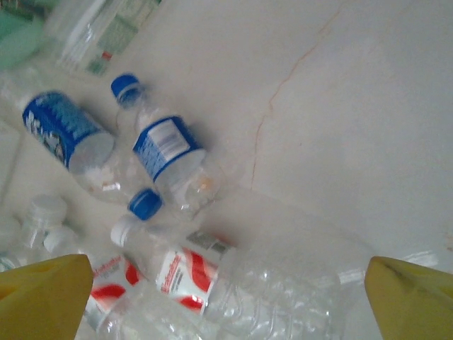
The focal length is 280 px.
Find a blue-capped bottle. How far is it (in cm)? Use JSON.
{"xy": [187, 180], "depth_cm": 24.2}
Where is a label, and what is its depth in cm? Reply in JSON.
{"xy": [57, 123], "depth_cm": 28.0}
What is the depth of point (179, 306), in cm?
31.0
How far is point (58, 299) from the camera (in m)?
0.078
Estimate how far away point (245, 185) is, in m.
0.279
